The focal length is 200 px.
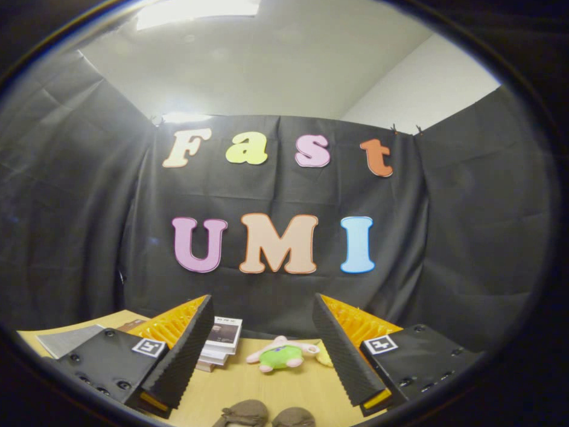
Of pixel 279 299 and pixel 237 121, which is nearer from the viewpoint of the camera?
pixel 279 299

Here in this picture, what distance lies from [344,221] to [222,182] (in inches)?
27.19

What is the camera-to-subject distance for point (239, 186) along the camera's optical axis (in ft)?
3.396

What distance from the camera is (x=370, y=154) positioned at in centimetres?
108.9

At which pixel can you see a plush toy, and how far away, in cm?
(282, 354), 44.6 cm

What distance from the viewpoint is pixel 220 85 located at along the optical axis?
78.41 inches

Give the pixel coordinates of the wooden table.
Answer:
(238, 388)

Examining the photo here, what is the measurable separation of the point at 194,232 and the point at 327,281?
73.6cm

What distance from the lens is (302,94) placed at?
2.347 meters

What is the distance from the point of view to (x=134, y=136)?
0.974 meters

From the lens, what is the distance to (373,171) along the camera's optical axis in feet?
3.449

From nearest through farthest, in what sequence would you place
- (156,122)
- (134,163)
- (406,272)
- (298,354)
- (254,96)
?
1. (298,354)
2. (406,272)
3. (134,163)
4. (156,122)
5. (254,96)

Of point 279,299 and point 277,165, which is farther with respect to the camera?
point 277,165

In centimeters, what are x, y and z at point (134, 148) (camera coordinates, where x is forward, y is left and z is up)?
(98.6, 99.8, 52.7)

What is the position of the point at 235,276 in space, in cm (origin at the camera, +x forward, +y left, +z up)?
(90.2, 23.5, -35.2)

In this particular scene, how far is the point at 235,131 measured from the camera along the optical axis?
45.99 inches

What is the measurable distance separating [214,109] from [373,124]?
7.198 feet

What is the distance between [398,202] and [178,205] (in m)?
1.240

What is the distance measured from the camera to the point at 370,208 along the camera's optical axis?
978mm
